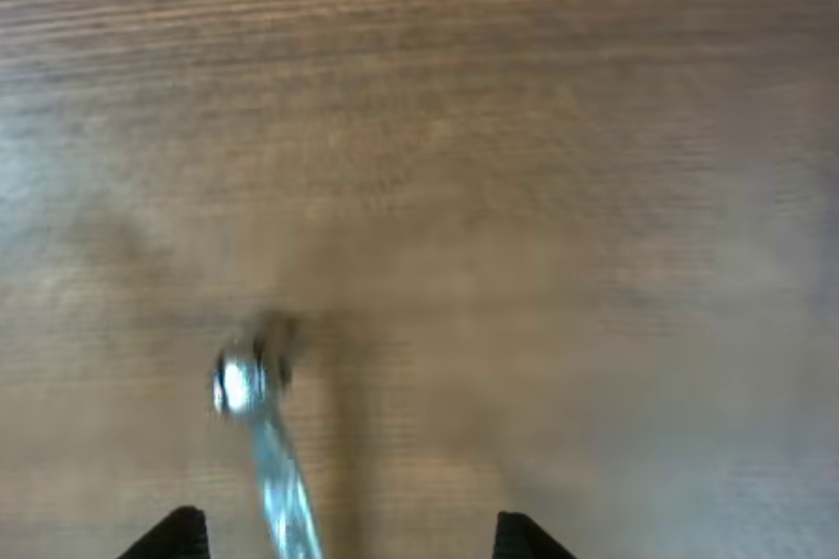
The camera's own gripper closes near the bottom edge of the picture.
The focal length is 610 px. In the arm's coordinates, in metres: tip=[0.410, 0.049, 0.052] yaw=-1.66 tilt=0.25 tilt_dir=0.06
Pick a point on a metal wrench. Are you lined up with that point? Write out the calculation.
Metal wrench: at (252, 374)
Where the gripper would land: (359, 406)
Error right in the image ~ -0.022 m
Error up in the image ~ 0.017 m
Image right, in the arm's axes = (cos(yaw), sin(yaw)) = (cos(-1.66), sin(-1.66)) = (-0.089, -0.996)
Image up, in the arm's axes = (-sin(yaw), cos(yaw)) = (0.996, -0.089)
Move = error right * image right + error up * image up = -0.022 * (-0.089, -0.996) + 0.017 * (0.996, -0.089) = (0.019, 0.020) m
New position = tip + move = (0.410, 0.049) + (0.019, 0.020) = (0.429, 0.069) m
Length of the move = sqrt(0.019**2 + 0.020**2) = 0.028 m
Lined up (within 0.02 m)? 0.028 >= 0.02, so no
